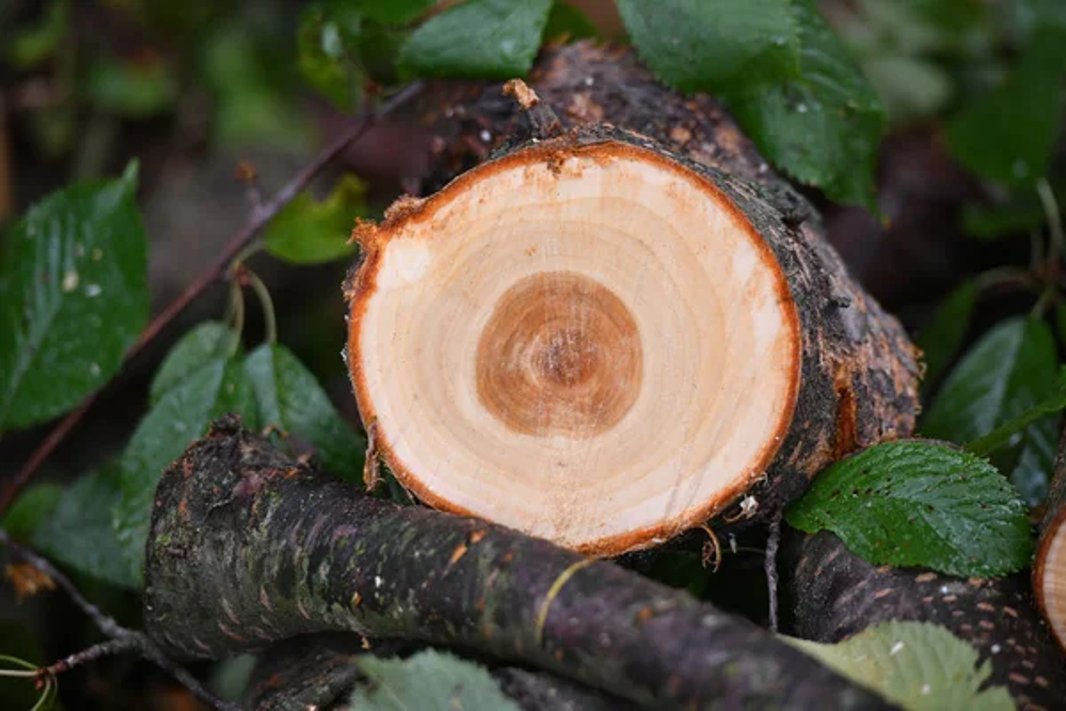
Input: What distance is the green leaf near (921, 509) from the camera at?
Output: 52.1cm
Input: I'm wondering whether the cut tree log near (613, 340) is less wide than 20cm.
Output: yes
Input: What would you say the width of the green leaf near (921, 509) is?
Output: 4.4cm
